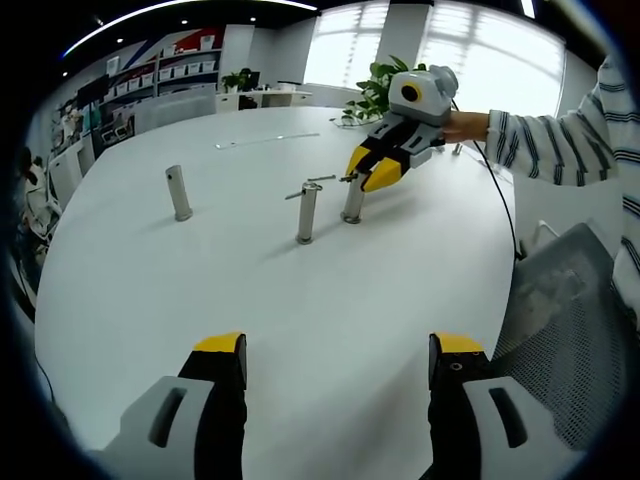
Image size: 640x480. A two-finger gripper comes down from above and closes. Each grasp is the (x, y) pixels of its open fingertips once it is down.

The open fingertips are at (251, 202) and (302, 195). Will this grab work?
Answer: No

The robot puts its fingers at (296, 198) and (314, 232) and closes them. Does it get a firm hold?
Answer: Yes

